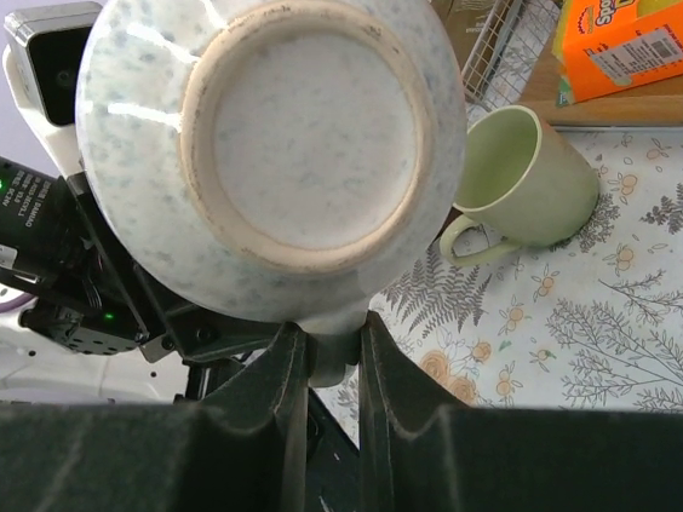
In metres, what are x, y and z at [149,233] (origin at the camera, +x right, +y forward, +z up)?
(-0.042, 0.105, 0.005)

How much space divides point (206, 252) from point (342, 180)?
0.111 ft

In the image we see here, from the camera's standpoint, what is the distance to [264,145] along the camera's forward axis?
9.8 centimetres

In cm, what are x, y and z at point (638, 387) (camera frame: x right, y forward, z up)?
(18.8, 29.8, -8.4)

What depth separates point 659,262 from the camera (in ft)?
1.037

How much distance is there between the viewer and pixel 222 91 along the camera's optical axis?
9.2 cm

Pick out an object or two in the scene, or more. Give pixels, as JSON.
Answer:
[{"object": "pale green mug", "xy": [522, 176]}]

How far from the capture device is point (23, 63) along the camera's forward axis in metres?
0.192

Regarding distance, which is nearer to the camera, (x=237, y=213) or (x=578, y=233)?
(x=237, y=213)

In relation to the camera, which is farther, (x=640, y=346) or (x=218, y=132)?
(x=640, y=346)

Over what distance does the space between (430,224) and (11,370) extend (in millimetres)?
501

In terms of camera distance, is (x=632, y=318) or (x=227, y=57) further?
(x=632, y=318)

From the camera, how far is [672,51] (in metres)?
0.315

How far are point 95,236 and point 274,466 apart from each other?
0.604 ft

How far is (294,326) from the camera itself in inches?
4.99

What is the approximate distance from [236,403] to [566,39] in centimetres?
37.0

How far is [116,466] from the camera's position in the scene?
0.031m

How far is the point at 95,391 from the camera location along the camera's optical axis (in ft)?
1.619
